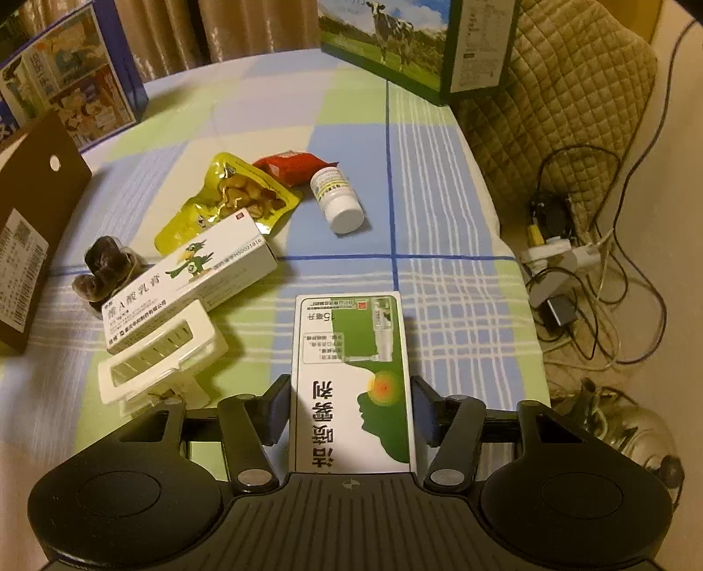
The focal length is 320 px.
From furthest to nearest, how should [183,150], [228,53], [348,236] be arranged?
[228,53] > [183,150] > [348,236]

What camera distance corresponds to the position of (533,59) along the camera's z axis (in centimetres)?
35.7

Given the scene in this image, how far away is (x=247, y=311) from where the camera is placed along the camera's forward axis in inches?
8.08

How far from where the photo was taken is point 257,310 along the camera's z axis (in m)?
0.205

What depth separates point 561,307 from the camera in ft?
1.637

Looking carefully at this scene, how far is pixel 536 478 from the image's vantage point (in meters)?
0.051

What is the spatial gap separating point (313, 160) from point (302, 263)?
0.286ft

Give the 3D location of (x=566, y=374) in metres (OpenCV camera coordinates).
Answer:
(0.380, 0.128, 0.474)

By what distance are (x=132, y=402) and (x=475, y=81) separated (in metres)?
0.455

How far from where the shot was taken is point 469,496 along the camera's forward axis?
53 mm

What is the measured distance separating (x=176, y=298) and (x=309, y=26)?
4.690 feet

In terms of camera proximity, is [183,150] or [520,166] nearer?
[183,150]

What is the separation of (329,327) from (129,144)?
1.322ft

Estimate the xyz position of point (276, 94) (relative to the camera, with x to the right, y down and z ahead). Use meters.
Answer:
(-0.094, -0.264, 0.351)

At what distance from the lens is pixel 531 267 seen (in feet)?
1.865

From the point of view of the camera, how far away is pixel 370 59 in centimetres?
35.7

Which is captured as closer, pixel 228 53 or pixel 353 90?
pixel 353 90

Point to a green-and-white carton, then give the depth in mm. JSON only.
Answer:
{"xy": [351, 377], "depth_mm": 129}
